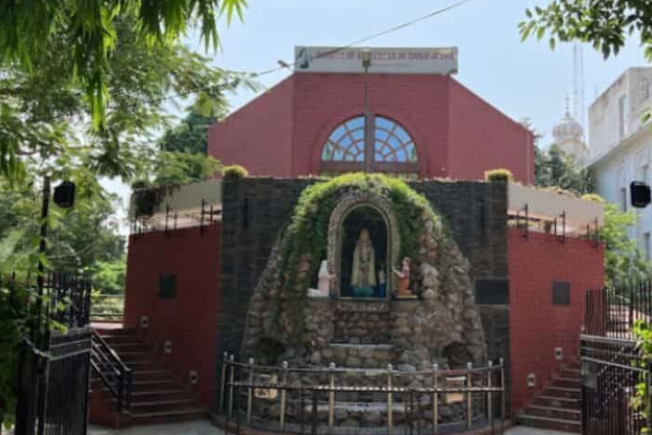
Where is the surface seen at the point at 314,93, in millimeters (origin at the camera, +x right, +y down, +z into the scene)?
(-337, -4080, 20651)

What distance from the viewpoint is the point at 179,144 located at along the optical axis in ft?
102

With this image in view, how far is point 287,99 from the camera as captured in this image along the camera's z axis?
68.5 feet

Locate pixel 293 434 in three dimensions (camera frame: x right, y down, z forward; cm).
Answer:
(-53, 362, 1016)

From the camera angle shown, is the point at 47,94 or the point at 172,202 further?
the point at 172,202

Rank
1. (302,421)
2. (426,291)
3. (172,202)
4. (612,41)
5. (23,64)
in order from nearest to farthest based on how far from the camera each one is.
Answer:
1. (23,64)
2. (612,41)
3. (302,421)
4. (426,291)
5. (172,202)

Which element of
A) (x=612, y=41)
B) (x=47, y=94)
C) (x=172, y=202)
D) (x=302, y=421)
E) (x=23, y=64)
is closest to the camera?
(x=23, y=64)

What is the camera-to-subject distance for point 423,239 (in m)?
13.3

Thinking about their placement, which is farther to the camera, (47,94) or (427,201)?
(427,201)

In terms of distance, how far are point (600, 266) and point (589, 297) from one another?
8367mm

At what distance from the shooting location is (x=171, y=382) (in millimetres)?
13912

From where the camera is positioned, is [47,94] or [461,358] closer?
[47,94]

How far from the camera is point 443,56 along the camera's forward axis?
20508mm

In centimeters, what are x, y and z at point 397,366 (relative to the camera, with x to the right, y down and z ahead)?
(140, 293, 1191)

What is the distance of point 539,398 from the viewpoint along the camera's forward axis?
1301 cm

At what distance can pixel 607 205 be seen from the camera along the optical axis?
992 inches

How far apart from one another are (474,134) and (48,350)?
1819 centimetres

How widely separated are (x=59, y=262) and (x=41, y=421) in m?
24.8

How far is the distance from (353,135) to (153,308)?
8.80m

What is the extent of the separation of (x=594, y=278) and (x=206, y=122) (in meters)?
22.4

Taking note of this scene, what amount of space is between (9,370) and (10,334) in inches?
13.4

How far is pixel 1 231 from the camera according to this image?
2632 centimetres

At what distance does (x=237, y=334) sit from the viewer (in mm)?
13528
